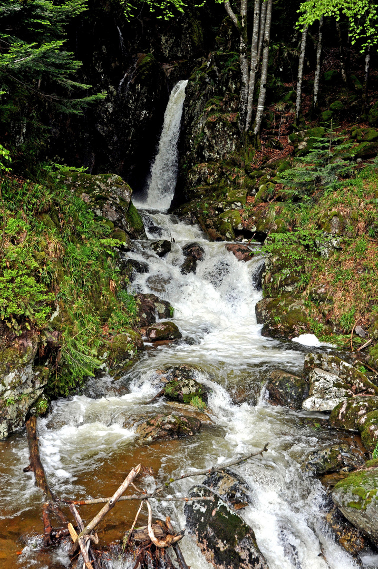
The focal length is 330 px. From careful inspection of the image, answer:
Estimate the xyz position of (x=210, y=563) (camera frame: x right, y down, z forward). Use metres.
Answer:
(0.19, 2.48, 2.91)

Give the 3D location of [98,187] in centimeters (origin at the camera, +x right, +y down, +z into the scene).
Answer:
(-310, -333, 1120)

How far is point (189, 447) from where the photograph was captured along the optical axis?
449cm

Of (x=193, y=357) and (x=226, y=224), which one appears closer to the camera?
(x=193, y=357)

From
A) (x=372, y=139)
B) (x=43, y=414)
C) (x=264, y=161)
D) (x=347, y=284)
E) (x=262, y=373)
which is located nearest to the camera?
(x=43, y=414)

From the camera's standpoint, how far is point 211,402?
227 inches

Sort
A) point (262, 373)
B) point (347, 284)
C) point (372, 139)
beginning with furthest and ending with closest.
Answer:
point (372, 139)
point (347, 284)
point (262, 373)

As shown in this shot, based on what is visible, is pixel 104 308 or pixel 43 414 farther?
pixel 104 308

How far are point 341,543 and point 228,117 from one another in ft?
55.8

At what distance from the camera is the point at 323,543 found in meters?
3.24

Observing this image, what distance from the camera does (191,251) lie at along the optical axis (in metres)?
11.2

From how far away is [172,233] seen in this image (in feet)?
43.8

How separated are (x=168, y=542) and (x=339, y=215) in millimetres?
8535

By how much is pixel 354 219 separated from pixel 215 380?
5.78 metres

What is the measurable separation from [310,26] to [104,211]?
18.1 m

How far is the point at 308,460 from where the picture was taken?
4.11 m

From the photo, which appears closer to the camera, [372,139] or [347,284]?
[347,284]

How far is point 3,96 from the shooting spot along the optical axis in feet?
19.5

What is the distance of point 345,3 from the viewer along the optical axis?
8703 millimetres

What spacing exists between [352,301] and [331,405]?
3184 millimetres

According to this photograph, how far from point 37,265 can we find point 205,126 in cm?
1385

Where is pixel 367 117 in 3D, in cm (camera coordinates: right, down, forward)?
(716, -668, 1312)

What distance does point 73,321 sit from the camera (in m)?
5.99
